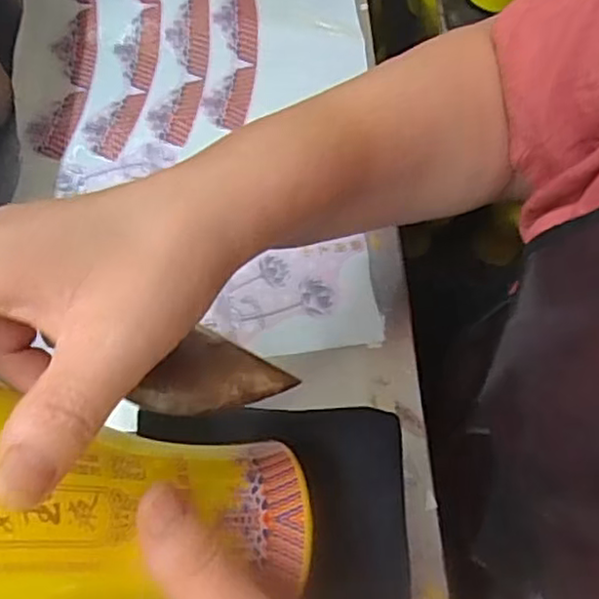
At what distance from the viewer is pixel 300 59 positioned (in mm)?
514

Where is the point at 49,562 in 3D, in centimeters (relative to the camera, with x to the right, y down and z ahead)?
(-8.0, 8.3, 21.3)

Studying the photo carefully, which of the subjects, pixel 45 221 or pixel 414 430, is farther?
pixel 414 430

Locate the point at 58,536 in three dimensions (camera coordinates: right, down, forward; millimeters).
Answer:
(-78, 75, 215)

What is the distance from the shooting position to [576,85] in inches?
11.55

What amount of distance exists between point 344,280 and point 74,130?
22.7 centimetres

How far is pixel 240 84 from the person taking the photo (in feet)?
1.633

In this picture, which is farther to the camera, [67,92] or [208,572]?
[67,92]

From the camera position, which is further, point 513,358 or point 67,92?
point 67,92

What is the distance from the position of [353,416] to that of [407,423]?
70 mm

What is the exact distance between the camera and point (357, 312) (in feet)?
1.381

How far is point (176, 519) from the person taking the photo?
22.4 cm

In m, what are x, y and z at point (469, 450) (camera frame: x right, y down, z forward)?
(0.094, 0.083, 0.384)

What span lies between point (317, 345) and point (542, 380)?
0.157 m

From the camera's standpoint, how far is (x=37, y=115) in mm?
474

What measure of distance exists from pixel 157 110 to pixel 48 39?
0.111 metres

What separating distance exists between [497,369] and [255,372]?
0.143m

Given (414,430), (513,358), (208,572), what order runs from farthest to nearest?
(414,430) → (513,358) → (208,572)

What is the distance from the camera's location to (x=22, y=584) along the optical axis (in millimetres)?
209

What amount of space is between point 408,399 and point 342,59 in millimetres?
276

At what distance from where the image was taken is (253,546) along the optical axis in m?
0.256

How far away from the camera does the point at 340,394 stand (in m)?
0.402

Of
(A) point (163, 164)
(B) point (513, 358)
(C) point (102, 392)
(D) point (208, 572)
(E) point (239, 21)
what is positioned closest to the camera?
(C) point (102, 392)
